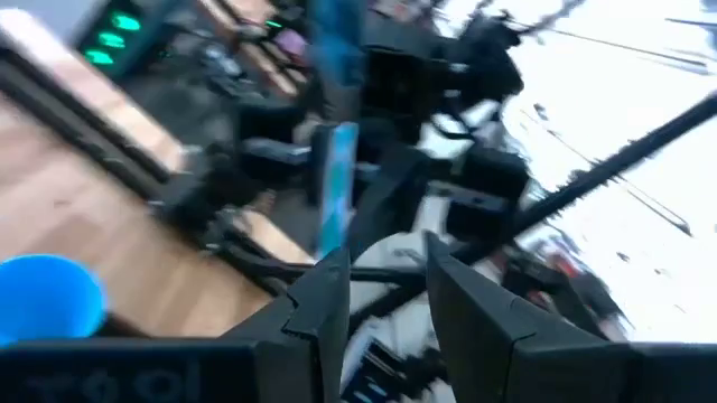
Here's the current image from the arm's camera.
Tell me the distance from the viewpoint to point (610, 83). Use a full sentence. The depth at point (610, 83) is 322.1 centimetres.
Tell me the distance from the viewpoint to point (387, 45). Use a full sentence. The depth at point (387, 45) is 21.4 centimetres.
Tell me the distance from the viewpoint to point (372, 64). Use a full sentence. The depth at point (372, 64) is 22.3 centimetres.
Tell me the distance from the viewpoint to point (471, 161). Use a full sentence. The depth at point (471, 161) is 22.5 centimetres.
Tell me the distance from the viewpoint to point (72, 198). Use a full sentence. The depth at point (72, 198) is 46.9 centimetres.
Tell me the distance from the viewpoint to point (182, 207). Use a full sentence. The depth at point (182, 207) is 57.1 centimetres.
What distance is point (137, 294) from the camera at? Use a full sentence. Looking through the camera, point (137, 294) is about 46.3 centimetres away.
